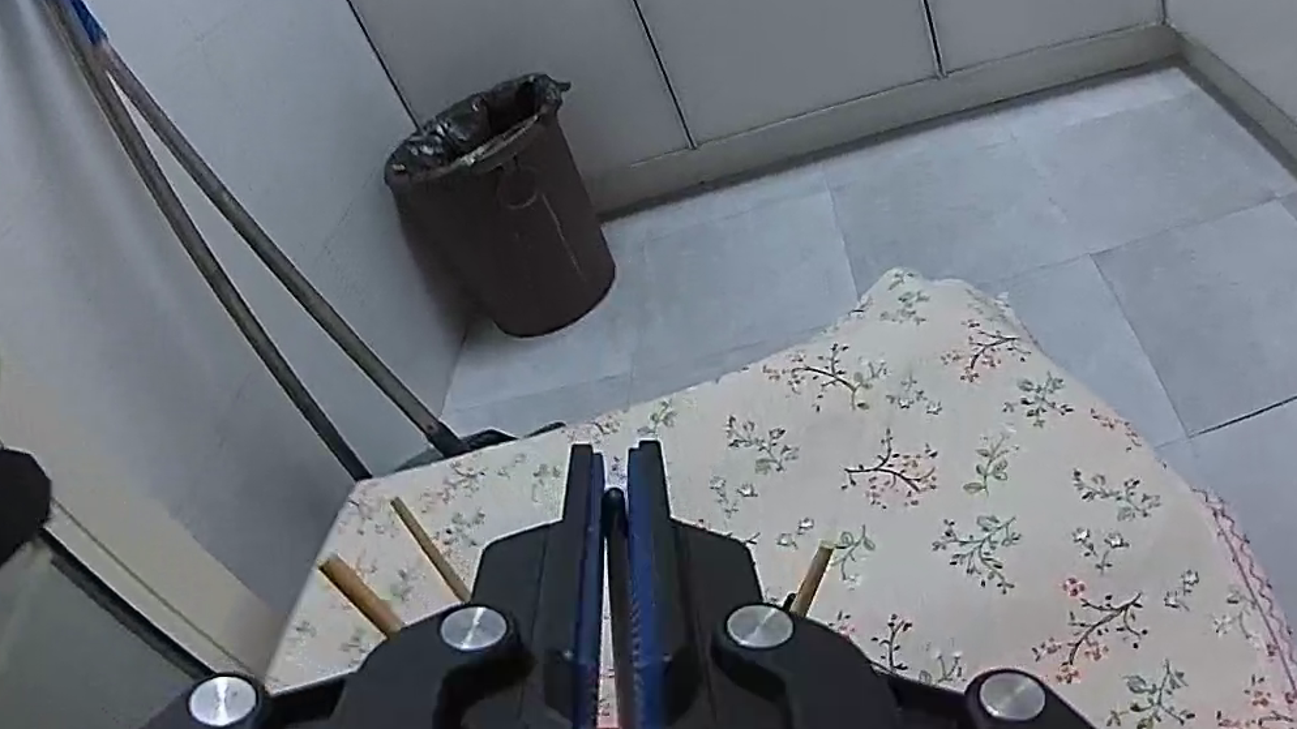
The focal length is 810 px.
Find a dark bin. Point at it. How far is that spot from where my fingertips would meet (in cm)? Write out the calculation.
Where the fingertips would meet: pixel (623, 494), depth ≈ 12.9 cm
Dark bin: pixel (488, 180), depth ≈ 99.9 cm
Ahead = object depth − fingertip depth = 99.9 − 12.9 = 87.0 cm
Right of the fingertips ≈ -16.2 cm
Down from the fingertips ≈ -15.3 cm
Distance = √(ahead² + right² + down²) = √(87.0² + (-16.2)² + (-15.3)²) = 89.8 cm
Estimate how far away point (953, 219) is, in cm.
100.4
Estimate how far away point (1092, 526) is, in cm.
34.5
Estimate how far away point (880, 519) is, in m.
0.410
